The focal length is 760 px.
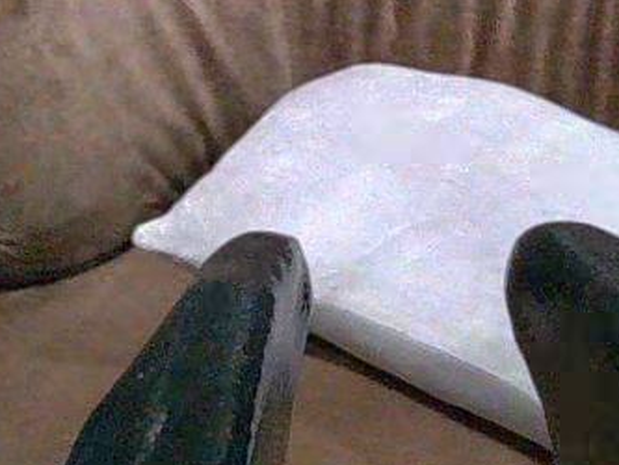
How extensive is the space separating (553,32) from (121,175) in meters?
0.356

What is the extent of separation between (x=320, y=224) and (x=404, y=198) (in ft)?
0.166

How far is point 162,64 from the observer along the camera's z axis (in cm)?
56.6

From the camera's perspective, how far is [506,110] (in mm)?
466

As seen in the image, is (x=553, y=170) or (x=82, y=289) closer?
(x=553, y=170)

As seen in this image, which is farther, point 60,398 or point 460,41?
point 460,41

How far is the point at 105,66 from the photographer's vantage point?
0.532 metres

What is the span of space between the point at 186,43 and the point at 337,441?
1.021 ft

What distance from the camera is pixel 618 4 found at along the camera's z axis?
0.575 m

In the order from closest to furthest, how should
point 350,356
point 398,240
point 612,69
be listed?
point 398,240 < point 350,356 < point 612,69

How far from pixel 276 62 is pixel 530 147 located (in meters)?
0.256

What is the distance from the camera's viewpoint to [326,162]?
0.459m

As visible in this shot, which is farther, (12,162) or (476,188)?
(12,162)

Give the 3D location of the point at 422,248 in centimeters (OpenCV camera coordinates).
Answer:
(6.3, 0.9, 42.3)

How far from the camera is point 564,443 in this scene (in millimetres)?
88

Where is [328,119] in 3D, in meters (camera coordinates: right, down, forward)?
(0.012, -0.071, 0.480)

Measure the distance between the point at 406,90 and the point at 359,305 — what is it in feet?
0.487

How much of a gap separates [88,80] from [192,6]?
10.0 centimetres

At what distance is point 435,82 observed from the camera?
0.497 m

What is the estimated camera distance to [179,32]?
0.568m

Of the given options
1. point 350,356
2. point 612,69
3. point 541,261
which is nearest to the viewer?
point 541,261

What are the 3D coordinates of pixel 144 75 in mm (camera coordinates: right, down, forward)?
(-120, -115, 558)

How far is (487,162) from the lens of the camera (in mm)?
437
